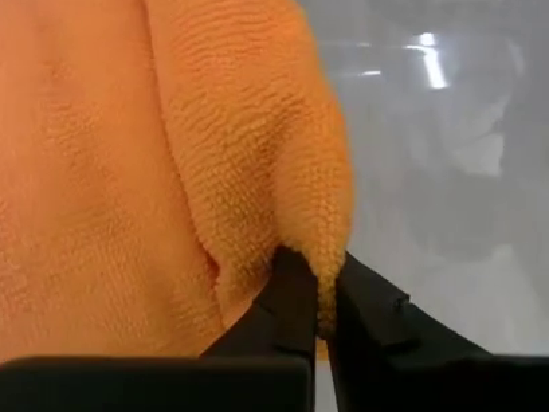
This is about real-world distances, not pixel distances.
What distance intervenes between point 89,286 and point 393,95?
0.12 m

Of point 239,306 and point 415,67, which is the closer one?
point 239,306

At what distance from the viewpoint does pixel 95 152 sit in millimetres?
114

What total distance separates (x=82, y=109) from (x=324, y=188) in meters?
0.07

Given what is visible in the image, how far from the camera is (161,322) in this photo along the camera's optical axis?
0.11 m

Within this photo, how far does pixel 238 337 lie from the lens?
0.210 ft

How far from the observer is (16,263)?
102 millimetres

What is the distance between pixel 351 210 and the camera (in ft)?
0.33

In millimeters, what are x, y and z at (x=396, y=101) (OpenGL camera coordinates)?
(46, 40, -164)

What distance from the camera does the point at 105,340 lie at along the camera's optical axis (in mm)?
106

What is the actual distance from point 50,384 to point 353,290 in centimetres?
5.6

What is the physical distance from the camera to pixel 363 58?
0.16 meters

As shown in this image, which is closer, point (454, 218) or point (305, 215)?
point (305, 215)

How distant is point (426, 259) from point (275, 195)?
72mm

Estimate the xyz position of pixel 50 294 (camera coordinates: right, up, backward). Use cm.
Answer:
(-5.3, -2.1, -10.3)

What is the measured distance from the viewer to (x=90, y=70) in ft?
0.39

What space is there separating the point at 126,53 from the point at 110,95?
0.01 m

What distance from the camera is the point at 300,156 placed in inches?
4.05

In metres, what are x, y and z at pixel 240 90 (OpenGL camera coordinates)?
(-0.008, 0.028, -0.106)

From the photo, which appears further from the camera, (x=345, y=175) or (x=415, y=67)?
(x=415, y=67)

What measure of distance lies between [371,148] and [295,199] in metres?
0.06
